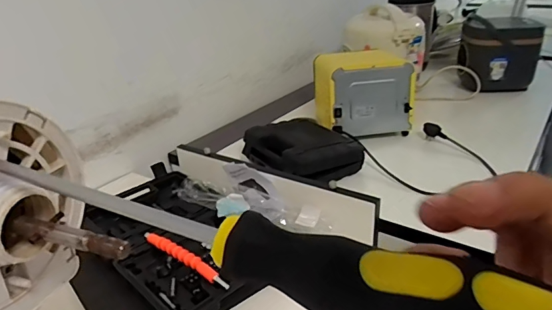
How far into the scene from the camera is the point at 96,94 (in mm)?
807

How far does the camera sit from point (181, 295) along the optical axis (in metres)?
0.520

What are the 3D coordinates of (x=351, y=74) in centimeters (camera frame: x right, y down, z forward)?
(16.1, -17.0, 89.4)

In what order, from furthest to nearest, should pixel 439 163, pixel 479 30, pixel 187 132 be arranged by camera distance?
1. pixel 479 30
2. pixel 187 132
3. pixel 439 163

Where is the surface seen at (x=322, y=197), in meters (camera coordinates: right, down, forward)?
(0.069, 0.063, 0.616)

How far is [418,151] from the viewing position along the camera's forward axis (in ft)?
3.043

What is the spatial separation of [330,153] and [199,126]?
41.9 centimetres

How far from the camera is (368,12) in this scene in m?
1.270

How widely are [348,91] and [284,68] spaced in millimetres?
424

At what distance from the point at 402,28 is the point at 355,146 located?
47.4 cm

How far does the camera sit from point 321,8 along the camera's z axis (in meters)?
1.386

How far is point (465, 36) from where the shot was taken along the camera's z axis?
119.6cm

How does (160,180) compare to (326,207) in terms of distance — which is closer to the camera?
(326,207)

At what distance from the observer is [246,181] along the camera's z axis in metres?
0.696

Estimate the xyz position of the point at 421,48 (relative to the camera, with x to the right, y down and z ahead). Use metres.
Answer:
(0.404, -0.296, 1.163)

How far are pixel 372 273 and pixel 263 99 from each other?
1129mm

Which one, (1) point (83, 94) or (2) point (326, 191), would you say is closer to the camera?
(2) point (326, 191)

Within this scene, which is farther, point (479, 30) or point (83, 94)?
point (479, 30)

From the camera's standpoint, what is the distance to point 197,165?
0.763 m

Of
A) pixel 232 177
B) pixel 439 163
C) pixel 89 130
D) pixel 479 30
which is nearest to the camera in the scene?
pixel 232 177

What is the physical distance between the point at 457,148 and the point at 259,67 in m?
0.575

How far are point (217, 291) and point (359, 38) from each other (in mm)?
863

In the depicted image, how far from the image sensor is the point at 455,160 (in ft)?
2.881
